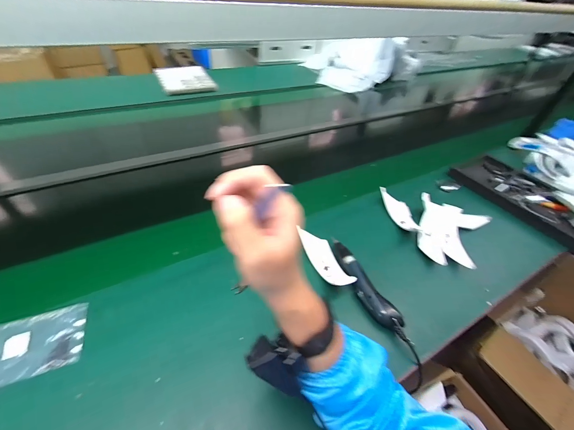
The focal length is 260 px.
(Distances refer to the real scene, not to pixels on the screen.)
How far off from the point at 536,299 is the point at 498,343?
85.7cm

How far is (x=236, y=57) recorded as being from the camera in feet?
7.28

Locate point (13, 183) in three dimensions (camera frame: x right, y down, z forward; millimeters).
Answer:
(-1089, -125, 1025)

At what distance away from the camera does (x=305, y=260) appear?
57.7 cm

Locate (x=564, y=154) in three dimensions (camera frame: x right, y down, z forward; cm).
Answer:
(107.8, -23.7, 100.2)

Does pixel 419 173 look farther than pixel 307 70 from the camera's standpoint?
No

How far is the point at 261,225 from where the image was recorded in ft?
0.68

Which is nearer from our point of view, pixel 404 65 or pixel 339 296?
pixel 339 296

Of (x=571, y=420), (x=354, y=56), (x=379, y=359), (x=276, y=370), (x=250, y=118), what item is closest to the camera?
(x=276, y=370)

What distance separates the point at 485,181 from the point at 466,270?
1.496ft

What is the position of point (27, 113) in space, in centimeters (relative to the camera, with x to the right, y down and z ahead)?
(-116.9, -45.5, 116.0)

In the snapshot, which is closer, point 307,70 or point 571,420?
point 571,420

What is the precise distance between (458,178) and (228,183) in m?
0.97

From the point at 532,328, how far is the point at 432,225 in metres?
1.09

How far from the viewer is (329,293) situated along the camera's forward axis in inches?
21.28

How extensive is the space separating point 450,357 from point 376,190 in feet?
2.69

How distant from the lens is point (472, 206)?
0.86 meters

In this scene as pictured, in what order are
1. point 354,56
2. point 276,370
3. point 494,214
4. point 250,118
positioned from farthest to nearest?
point 250,118 > point 354,56 > point 494,214 > point 276,370

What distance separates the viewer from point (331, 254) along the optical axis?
594 mm

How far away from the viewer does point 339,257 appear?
587mm

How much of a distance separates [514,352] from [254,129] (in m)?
2.01

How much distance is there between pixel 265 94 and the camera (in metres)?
1.79

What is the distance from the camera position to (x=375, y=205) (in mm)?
744
